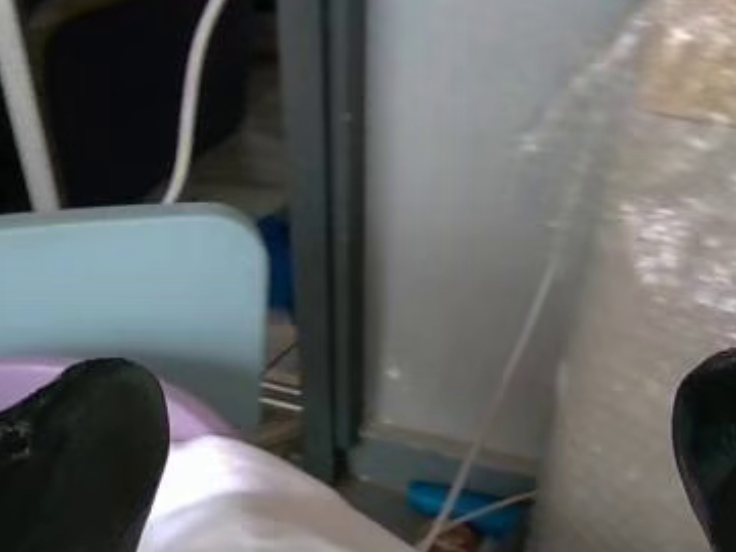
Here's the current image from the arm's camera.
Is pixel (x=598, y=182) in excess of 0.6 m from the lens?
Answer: no
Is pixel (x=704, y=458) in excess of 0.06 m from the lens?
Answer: yes
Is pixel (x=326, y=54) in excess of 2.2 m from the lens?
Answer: no
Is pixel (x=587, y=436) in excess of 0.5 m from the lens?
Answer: no
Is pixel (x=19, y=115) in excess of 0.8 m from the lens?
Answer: yes
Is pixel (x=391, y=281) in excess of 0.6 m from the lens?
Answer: yes
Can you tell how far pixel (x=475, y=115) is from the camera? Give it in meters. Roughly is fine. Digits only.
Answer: 0.94
